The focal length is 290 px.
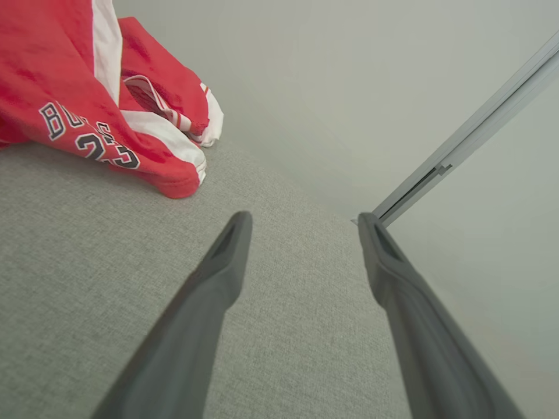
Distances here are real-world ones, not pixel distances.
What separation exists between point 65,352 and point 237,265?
13.8 cm

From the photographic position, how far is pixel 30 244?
188 millimetres

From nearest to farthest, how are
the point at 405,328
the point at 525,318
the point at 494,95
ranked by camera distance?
the point at 405,328
the point at 494,95
the point at 525,318

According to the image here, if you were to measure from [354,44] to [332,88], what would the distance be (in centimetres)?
9.8

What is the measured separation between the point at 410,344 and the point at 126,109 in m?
0.318

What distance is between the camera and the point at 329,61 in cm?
59.8

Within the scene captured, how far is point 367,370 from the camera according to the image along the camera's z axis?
0.810 feet

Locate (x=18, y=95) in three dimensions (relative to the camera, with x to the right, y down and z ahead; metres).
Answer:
(-0.172, -0.075, 0.199)

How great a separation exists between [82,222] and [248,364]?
0.152 metres

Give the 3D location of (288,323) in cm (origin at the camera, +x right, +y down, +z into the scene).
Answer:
(0.8, 9.5, 24.0)

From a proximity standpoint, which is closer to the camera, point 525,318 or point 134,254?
point 134,254

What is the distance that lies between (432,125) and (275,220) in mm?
489

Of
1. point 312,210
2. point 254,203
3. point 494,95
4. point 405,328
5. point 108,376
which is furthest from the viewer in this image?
point 494,95

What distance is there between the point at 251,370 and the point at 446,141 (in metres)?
0.639

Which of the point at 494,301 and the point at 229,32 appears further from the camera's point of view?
the point at 494,301

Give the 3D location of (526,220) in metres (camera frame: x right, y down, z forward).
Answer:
(0.630, 0.029, 0.652)

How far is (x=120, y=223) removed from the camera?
0.750 feet

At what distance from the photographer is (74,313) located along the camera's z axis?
0.175 meters

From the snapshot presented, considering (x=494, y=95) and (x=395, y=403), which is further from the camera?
(x=494, y=95)

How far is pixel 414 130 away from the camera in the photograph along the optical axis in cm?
62.1

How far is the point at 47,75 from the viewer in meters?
0.218

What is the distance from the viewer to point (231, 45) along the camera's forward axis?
632mm

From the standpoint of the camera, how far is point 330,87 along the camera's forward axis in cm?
62.3
